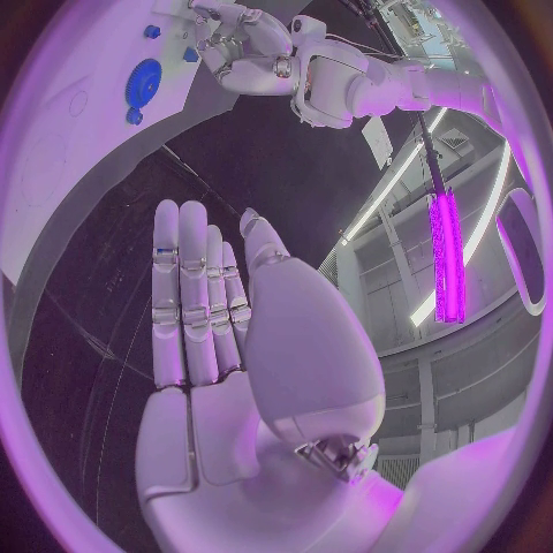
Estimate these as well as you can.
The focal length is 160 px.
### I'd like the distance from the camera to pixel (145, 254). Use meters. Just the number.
0.576

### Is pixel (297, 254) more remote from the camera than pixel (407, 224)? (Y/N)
N.

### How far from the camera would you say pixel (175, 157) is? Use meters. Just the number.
0.679

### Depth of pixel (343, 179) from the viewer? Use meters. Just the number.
0.951

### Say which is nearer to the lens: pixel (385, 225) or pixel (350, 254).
pixel (385, 225)

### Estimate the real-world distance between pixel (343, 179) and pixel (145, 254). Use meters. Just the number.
1.247

